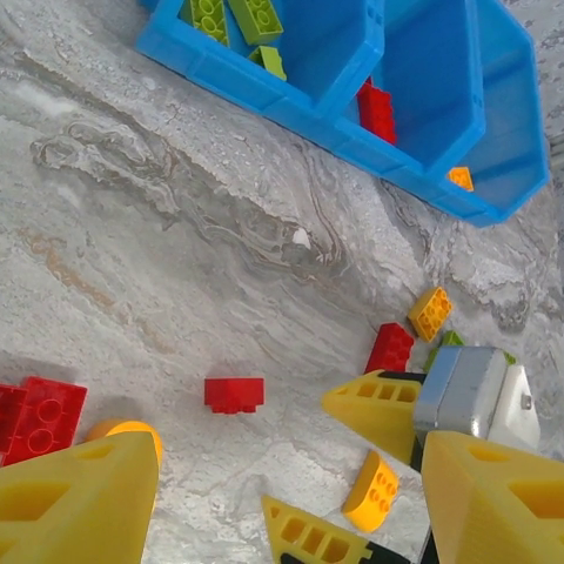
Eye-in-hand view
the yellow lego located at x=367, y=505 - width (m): 0.037
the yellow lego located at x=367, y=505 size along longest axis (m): 0.059
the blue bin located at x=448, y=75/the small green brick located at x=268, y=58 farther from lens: blue bin
